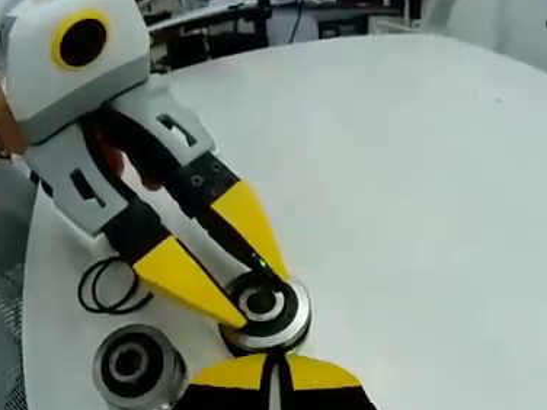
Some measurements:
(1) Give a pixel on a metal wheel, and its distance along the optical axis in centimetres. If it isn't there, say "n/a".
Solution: (268,310), 12.4 cm
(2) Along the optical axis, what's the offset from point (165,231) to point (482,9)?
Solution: It's 128.6 cm farther away.
